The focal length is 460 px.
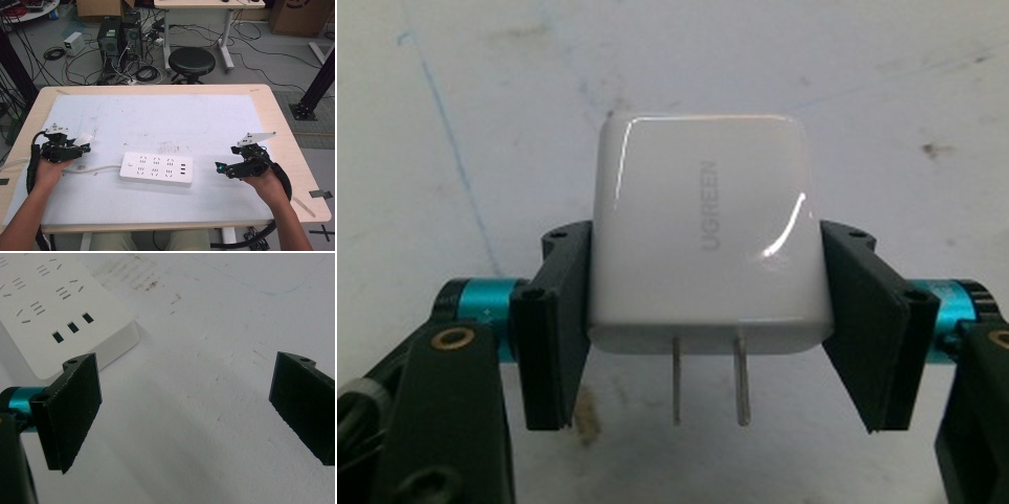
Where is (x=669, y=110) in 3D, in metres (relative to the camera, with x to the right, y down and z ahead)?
(-0.001, -0.056, 0.179)

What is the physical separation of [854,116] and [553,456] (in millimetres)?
169

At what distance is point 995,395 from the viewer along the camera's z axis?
6.1cm

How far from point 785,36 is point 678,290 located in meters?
0.171

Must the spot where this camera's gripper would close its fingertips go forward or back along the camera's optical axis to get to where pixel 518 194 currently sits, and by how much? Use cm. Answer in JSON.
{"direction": "forward", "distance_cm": 3.8}

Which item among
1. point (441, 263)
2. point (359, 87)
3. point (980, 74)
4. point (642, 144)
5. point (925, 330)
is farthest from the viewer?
point (980, 74)

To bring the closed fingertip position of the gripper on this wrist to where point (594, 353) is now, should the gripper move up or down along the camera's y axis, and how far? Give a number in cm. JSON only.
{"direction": "down", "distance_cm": 2.1}

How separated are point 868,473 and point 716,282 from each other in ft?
0.248

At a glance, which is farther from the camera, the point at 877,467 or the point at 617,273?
the point at 877,467

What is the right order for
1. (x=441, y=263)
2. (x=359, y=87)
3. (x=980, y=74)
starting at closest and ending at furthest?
(x=441, y=263) → (x=359, y=87) → (x=980, y=74)

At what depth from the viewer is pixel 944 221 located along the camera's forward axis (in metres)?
0.168

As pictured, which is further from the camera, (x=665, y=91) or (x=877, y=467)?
(x=665, y=91)

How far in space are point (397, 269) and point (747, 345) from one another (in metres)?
0.106

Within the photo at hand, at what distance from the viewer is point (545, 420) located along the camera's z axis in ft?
0.257

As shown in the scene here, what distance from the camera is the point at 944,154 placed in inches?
7.29

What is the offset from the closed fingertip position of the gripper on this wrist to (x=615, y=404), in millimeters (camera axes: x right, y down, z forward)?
(-23, 34, 9)

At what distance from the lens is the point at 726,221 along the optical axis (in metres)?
0.095

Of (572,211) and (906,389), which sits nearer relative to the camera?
(906,389)

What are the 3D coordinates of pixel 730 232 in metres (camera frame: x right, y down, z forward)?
(0.012, -0.004, 0.094)

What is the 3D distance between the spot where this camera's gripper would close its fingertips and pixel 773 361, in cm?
3.9

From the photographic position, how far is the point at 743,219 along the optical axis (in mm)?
95

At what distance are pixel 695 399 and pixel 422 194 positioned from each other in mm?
109

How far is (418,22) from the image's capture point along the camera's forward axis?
0.189m

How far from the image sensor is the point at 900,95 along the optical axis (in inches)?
7.89

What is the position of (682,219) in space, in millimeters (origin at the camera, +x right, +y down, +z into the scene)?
(2, -7, 95)

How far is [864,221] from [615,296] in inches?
4.36

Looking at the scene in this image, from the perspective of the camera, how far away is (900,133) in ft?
0.618
